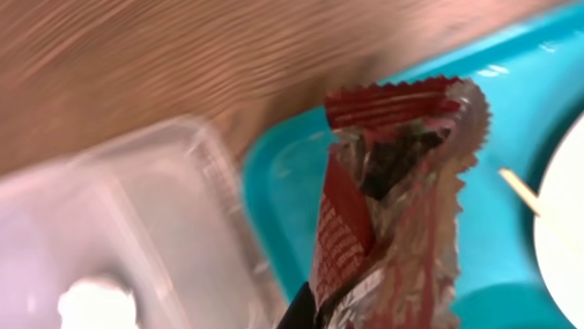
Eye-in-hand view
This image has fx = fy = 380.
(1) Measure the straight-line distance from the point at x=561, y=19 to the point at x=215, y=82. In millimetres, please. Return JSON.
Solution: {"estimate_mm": 199}
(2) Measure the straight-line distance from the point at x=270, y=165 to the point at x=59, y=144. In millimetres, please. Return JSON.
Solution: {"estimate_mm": 164}
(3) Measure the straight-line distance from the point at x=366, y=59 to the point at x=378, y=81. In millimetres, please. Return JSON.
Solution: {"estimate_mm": 15}
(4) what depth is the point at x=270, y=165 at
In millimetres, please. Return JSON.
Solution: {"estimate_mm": 249}
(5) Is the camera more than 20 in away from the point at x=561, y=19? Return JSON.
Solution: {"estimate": false}
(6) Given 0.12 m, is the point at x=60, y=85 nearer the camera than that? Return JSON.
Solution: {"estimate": false}
